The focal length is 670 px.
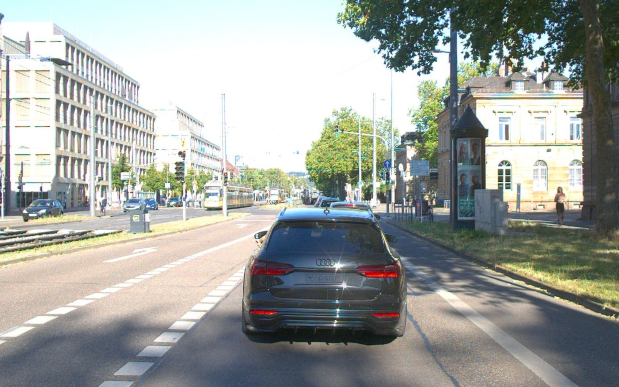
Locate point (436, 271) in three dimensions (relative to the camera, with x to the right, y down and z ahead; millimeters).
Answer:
(2873, 1670, 15108)

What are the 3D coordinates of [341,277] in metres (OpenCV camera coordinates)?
(0.34, 0.84, 7.02)

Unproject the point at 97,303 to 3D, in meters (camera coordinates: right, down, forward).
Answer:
(-3.05, 1.52, 9.83)

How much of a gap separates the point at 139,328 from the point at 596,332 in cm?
547

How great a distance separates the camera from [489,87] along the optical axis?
63778 mm

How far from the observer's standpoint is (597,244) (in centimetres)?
1781

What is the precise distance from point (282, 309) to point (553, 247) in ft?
42.5

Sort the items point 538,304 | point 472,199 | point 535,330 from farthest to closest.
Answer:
point 472,199, point 538,304, point 535,330

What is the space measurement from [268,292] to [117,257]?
36.6 feet

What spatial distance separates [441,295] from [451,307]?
1239 mm

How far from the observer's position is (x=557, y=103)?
62580 millimetres

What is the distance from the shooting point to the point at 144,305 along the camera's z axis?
9.71 meters

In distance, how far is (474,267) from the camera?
630 inches

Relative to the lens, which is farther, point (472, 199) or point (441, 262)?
point (472, 199)

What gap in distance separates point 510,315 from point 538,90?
5760 cm

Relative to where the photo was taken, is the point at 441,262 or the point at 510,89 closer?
the point at 441,262

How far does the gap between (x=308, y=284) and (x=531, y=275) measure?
25.3ft

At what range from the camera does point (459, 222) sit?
2938 centimetres

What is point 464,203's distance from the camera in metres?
29.3

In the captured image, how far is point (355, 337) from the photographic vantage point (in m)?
7.09

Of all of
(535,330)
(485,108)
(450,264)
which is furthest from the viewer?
(485,108)

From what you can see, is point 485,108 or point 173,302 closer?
point 173,302

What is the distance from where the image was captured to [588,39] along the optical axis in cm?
1999
